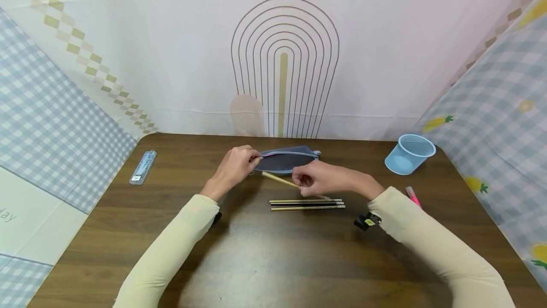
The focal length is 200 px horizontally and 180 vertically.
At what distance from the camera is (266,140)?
0.69 m

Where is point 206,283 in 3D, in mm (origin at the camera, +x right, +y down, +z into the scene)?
(-132, 290, 414)

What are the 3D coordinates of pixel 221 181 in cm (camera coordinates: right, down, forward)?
(-10.7, 6.5, 43.4)

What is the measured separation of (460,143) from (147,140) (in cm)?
99.6

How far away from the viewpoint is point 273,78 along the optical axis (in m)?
0.52

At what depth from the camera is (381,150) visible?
2.235ft

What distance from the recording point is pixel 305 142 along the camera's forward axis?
0.69 meters

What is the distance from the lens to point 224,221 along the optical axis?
0.51m

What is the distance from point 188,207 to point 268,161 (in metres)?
0.28

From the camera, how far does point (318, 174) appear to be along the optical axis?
0.40 metres

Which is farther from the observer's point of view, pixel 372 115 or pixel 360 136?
pixel 360 136

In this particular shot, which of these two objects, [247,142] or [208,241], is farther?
[247,142]

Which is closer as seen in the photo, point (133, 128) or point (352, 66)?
point (352, 66)

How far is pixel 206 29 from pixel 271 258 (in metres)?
0.55

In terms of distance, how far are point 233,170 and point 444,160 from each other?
65.8 cm

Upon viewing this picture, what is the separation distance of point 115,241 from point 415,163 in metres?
0.80

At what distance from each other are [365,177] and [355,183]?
1.13 inches

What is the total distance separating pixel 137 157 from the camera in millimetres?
629

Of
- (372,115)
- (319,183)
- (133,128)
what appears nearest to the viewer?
(319,183)

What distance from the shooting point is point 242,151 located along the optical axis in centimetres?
45.8

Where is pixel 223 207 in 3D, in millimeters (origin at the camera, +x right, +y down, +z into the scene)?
(-128, 154, 538)

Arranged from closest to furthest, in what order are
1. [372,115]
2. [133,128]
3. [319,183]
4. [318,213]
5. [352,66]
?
[319,183], [352,66], [318,213], [372,115], [133,128]

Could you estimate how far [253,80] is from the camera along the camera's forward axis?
0.52 metres
